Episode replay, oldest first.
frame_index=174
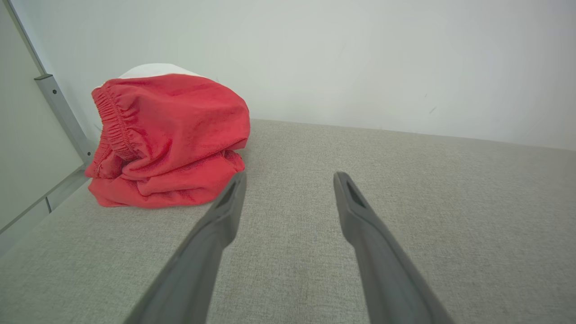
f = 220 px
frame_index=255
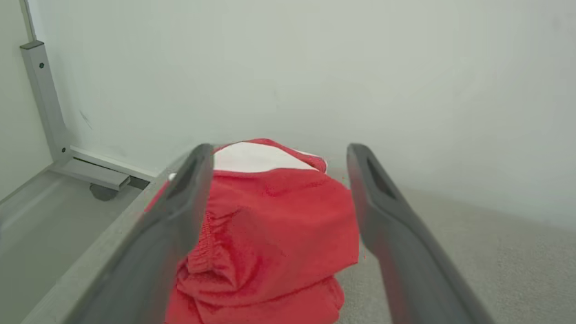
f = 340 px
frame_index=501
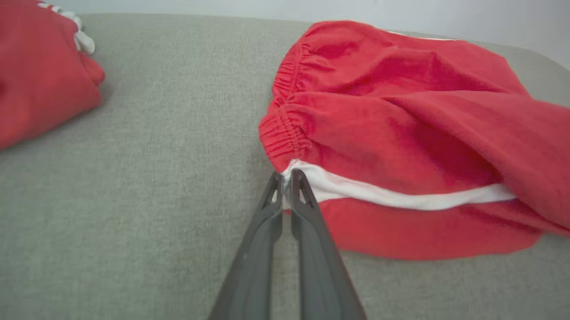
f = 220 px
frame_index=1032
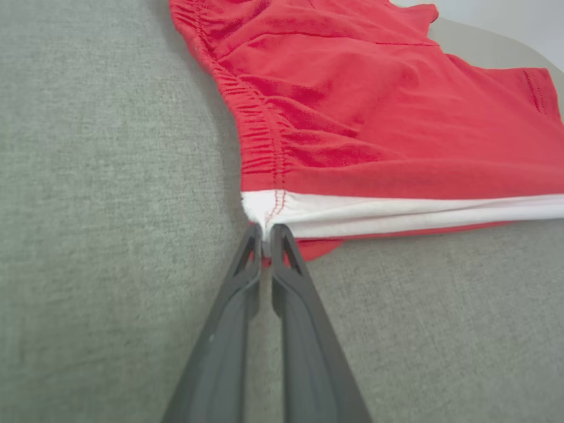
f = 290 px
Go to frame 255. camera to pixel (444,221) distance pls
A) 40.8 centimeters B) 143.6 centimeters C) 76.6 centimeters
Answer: A
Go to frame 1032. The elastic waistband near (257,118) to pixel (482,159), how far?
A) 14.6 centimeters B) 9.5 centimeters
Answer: A
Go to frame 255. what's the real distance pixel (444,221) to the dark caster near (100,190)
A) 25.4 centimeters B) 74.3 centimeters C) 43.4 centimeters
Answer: B
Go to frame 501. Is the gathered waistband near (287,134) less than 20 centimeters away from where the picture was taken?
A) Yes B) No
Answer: A
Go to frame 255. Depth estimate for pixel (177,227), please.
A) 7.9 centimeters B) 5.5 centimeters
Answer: A
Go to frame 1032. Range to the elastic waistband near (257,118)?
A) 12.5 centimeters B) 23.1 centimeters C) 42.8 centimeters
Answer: A
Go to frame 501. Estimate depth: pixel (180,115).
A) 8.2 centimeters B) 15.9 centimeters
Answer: B
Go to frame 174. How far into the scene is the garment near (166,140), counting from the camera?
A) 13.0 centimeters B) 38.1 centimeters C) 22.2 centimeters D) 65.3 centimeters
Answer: C
